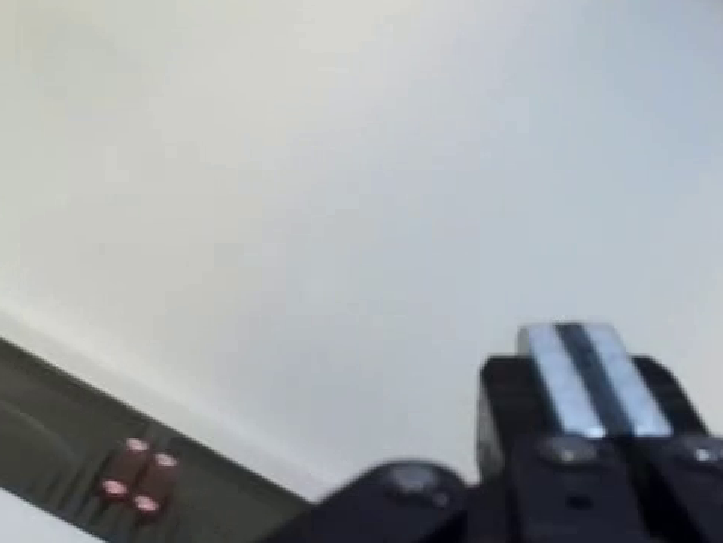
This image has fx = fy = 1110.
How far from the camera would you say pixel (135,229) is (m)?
Somewhere near 0.922 m.
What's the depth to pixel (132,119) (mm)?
902 mm, roughly.
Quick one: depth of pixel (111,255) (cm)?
Approximately 92.8 cm.
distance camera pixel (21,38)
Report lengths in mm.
Depth: 891 mm.
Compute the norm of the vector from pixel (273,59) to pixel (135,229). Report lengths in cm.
My estimate is 18.1 cm.
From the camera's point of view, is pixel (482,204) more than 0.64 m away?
Yes
